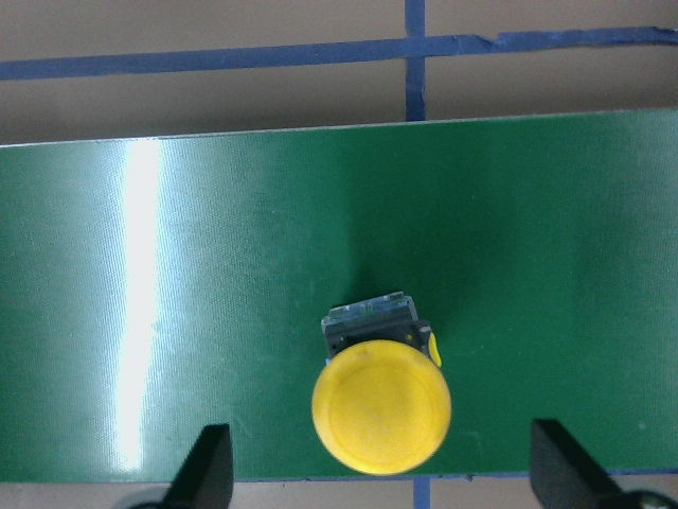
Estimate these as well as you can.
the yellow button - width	4.3 centimetres
